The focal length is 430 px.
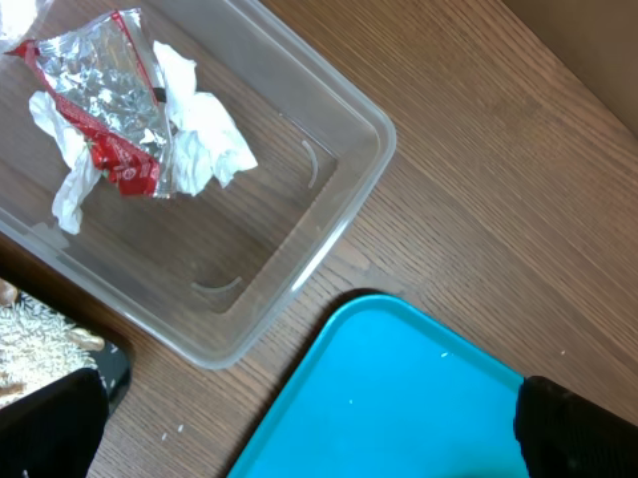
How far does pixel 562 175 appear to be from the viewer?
0.396 metres

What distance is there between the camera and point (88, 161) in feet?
0.931

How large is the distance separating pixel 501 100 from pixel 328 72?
20.7 centimetres

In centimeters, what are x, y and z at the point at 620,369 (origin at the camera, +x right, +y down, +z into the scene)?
(28.5, 12.4, 40.8)

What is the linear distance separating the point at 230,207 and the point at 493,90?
0.253 metres

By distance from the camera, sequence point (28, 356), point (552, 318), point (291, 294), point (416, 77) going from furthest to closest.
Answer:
point (552, 318) → point (416, 77) → point (28, 356) → point (291, 294)

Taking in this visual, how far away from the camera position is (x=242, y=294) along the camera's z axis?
0.345m

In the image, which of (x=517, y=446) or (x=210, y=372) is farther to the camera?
(x=517, y=446)

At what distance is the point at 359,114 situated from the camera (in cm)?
26.2

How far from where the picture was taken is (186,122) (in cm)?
31.0

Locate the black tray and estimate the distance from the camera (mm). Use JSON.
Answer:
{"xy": [114, 361], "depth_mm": 319}

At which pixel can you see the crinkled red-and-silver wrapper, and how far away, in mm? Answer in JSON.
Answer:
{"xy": [104, 92], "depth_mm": 273}

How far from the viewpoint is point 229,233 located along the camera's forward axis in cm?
34.3

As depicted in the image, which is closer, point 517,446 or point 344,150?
point 344,150

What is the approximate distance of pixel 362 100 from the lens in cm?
25.8

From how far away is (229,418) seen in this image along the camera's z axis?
0.344 m

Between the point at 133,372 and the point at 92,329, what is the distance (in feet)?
0.148

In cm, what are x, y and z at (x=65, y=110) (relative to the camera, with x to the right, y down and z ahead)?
(-15.8, -8.0, 26.6)

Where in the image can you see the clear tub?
[331,186]

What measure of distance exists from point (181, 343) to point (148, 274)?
10.2cm
